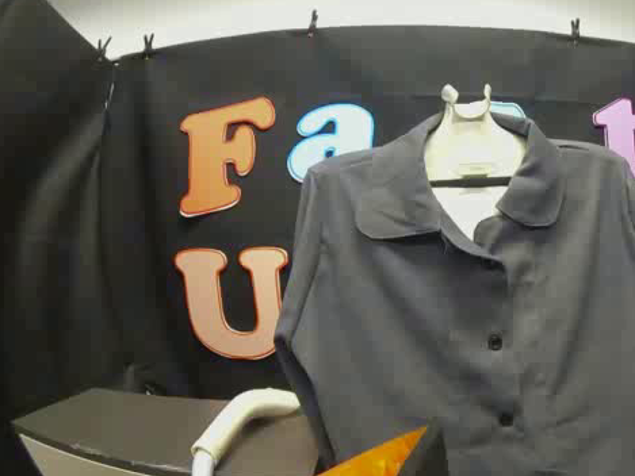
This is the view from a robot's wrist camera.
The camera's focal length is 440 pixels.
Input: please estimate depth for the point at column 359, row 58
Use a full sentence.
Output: From where the picture was taken, the point at column 359, row 58 is about 1.223 m away.
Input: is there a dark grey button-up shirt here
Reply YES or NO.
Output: YES
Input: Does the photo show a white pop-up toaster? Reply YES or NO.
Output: NO
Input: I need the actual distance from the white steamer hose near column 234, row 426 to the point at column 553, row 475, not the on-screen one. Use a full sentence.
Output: Taking depth into account, the white steamer hose near column 234, row 426 and the point at column 553, row 475 are 0.422 m apart.
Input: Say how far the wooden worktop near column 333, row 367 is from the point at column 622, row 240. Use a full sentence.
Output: I don't see the wooden worktop anywhere in the frame.
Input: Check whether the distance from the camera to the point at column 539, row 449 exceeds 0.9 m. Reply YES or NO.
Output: NO
